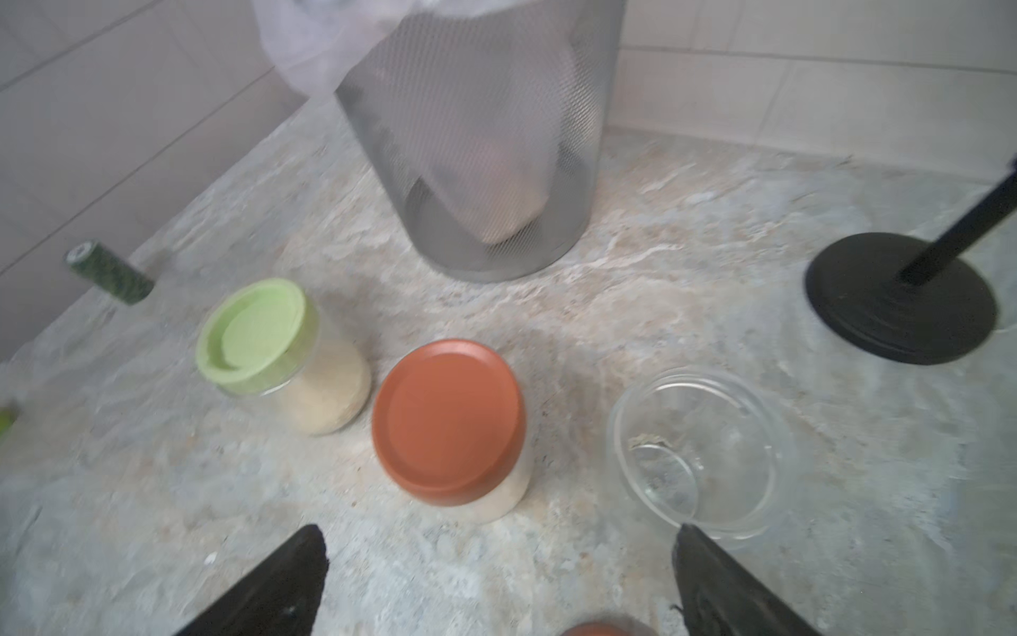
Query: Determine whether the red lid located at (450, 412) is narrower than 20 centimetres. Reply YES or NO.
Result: YES
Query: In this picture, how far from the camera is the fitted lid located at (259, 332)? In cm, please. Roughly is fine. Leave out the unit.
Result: 25
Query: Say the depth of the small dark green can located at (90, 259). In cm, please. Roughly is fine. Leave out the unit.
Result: 40
